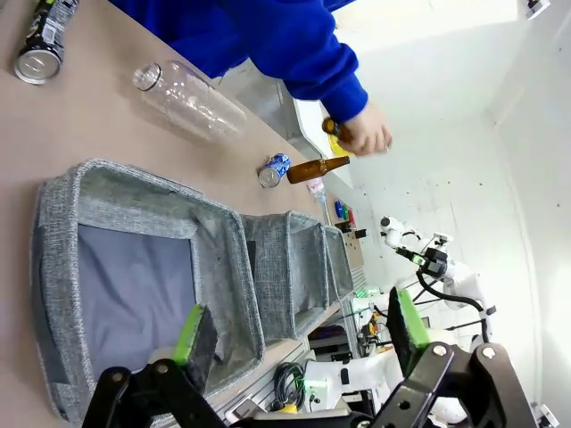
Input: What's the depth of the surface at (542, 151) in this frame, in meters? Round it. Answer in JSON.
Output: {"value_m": 2.14}
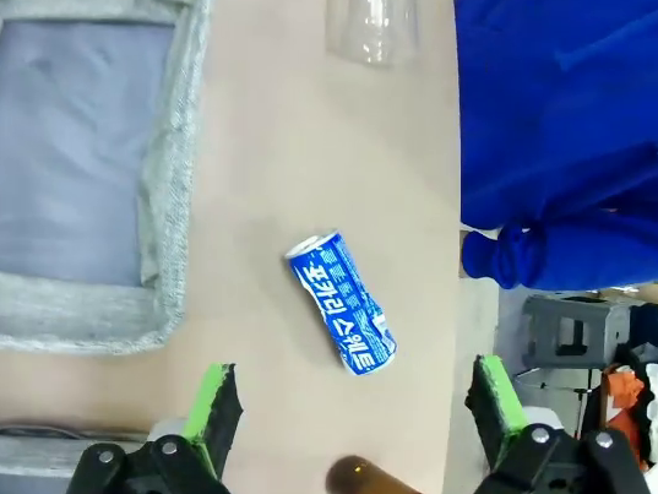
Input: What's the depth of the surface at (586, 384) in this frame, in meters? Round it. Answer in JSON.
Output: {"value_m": 1.51}
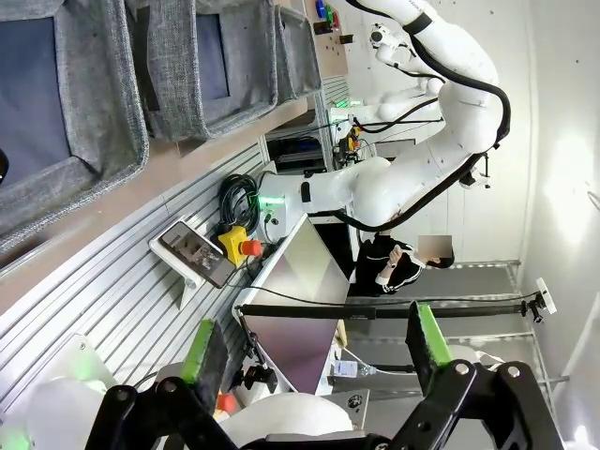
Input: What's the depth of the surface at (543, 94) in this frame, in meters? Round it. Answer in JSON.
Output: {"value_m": 2.51}
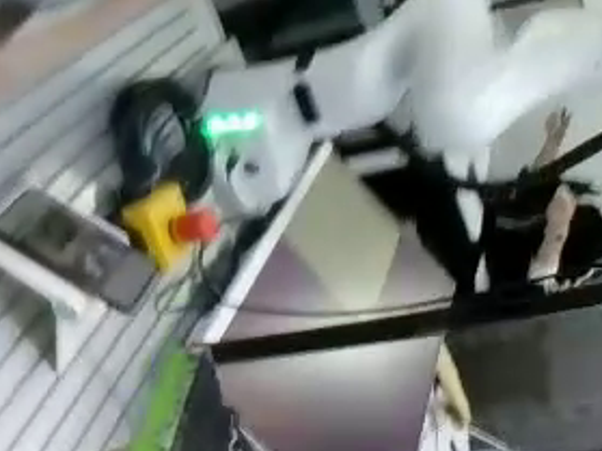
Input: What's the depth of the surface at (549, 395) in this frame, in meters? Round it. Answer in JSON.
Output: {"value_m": 3.26}
